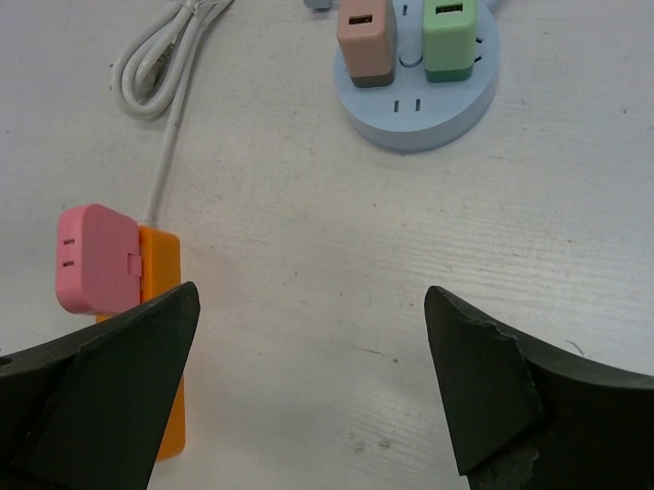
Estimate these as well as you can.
As seen in the photo, which lies farther from the camera: the pink adapter at (94, 257) or the strip at (162, 263)?
The strip.

Could you estimate how far the peach charger at (366, 41) is from the camera?
20.6 cm.

Looking at this photo, what's the depth of the green charger at (450, 36)?
19.4 cm.

how far away is the pink adapter at (94, 257) from the round blue socket hub at (414, 117)
20.3 cm.

which of the spot at pixel (129, 103) and the round blue socket hub at (414, 117) does the camera see from farther away
The spot at pixel (129, 103).

Give me the range from the camera to the spot at pixel (519, 137).
24.1 cm.

